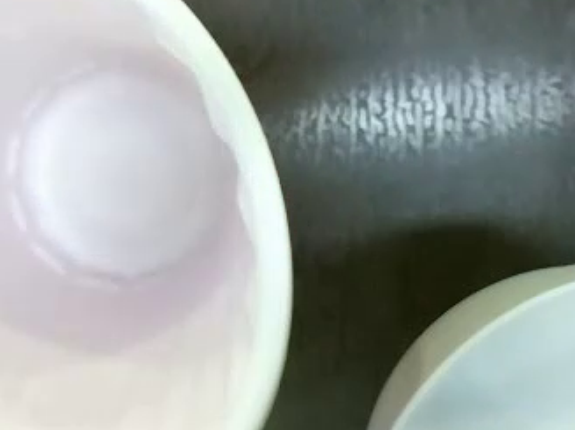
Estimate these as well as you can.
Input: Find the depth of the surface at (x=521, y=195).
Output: 185 millimeters
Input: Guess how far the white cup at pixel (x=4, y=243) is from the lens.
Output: 168 millimeters
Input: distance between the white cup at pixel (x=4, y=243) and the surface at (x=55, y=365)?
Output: 47 millimeters
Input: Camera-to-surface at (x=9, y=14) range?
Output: 110 millimeters
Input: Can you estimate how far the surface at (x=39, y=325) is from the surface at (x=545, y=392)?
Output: 130 millimeters
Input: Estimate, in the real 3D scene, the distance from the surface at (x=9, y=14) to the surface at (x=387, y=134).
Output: 109 millimeters
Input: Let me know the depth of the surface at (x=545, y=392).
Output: 149 millimeters
